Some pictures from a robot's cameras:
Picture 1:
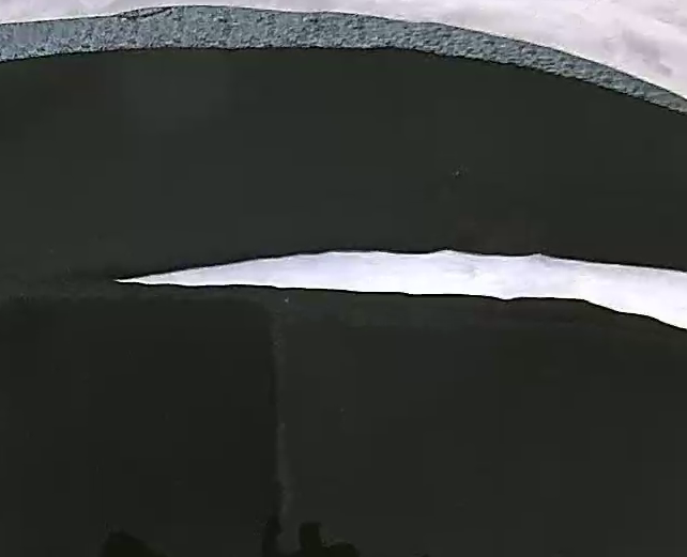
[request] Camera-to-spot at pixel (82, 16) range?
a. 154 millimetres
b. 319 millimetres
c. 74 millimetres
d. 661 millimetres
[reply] b
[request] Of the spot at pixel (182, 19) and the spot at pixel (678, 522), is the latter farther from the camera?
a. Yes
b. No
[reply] b
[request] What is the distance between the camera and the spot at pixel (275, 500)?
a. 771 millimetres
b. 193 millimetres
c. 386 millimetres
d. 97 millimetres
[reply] b
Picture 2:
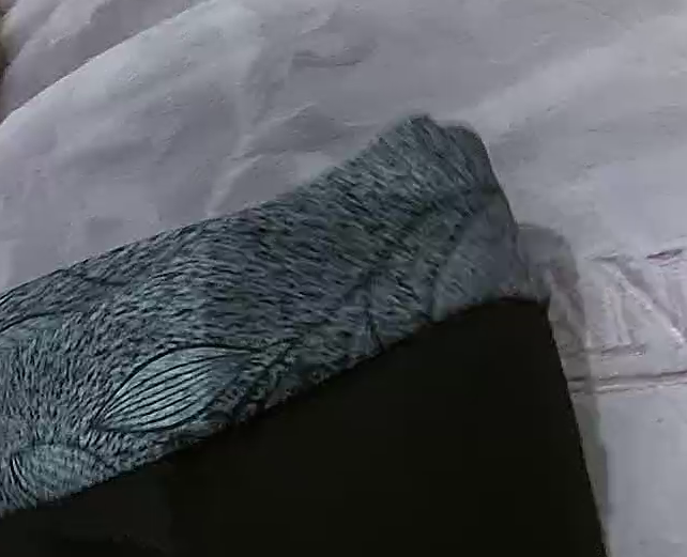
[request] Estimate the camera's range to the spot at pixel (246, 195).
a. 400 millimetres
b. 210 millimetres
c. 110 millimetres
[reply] b
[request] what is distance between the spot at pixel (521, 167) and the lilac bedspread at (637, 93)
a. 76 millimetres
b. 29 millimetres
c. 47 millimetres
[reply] c
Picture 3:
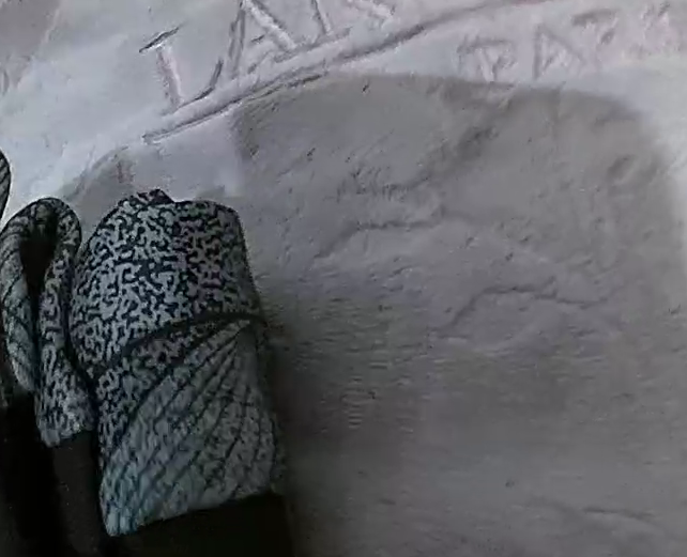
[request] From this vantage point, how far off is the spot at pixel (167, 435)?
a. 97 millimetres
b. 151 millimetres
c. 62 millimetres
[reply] a
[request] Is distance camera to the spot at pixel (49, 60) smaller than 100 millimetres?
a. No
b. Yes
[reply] a
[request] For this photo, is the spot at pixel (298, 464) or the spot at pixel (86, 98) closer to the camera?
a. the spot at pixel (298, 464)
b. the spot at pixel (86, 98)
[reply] a
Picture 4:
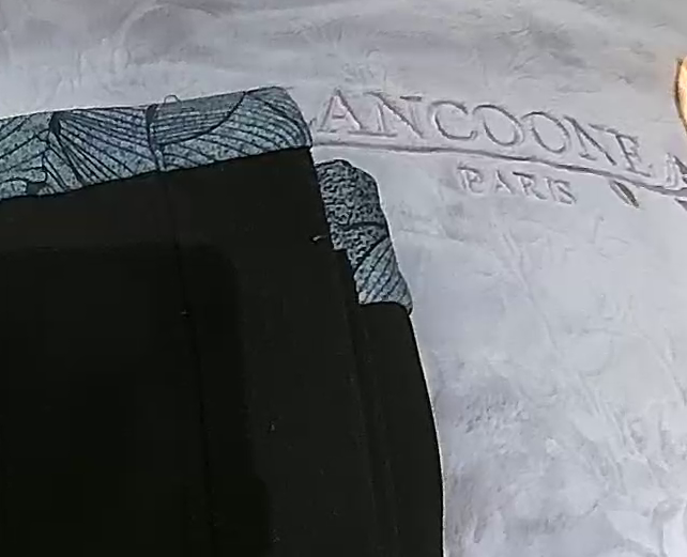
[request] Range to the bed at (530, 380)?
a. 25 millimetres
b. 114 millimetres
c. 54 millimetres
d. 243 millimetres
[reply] d
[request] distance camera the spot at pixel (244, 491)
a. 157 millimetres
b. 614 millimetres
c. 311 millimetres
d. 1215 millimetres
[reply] a
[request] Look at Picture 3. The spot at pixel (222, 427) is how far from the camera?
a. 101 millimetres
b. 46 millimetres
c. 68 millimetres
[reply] a
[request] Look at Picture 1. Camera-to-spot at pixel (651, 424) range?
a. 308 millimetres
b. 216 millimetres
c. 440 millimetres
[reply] b
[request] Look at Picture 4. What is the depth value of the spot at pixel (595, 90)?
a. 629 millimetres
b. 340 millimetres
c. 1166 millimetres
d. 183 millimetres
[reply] b
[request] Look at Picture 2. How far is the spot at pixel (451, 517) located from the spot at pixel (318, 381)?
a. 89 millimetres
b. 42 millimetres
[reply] b
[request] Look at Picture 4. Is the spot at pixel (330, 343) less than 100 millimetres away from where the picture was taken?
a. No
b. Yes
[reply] a
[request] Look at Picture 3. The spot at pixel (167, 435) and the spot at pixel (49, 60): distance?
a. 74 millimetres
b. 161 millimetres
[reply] b
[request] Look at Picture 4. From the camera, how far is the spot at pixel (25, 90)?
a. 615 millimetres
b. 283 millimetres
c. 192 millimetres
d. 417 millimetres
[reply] b
